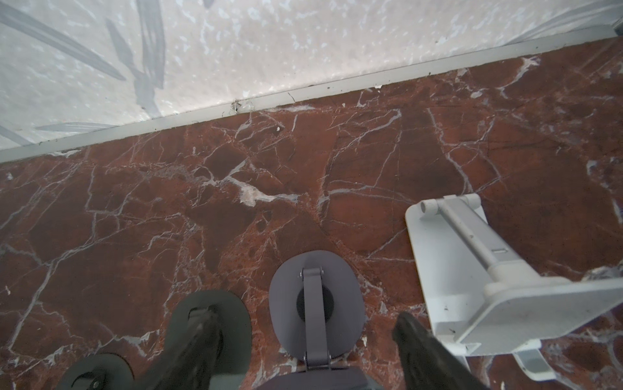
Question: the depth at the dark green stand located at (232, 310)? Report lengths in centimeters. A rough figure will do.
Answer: 20

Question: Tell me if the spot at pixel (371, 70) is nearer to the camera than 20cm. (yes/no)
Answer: no

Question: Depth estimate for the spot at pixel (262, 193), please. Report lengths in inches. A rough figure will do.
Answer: 9

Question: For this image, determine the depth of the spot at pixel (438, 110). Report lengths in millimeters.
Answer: 238

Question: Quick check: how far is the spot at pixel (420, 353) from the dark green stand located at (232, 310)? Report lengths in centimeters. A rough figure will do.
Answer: 17

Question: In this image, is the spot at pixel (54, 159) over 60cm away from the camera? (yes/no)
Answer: no

